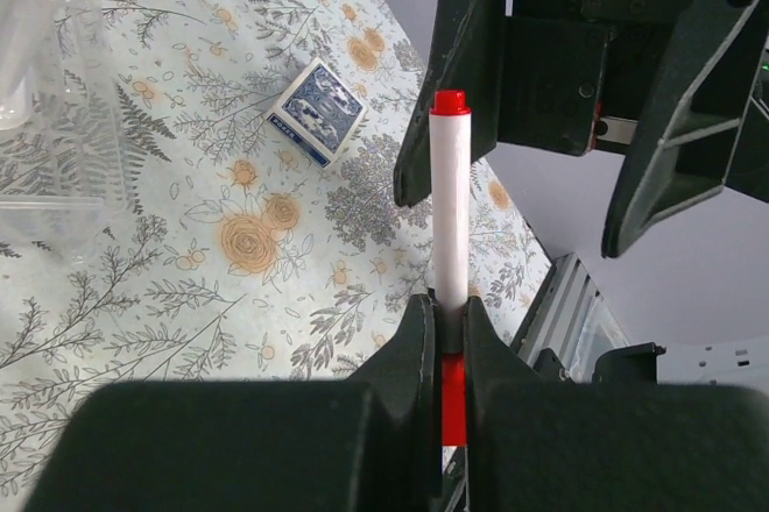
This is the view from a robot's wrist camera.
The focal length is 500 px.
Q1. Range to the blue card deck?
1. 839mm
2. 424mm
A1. 2.

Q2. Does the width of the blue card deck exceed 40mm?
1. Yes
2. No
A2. 1.

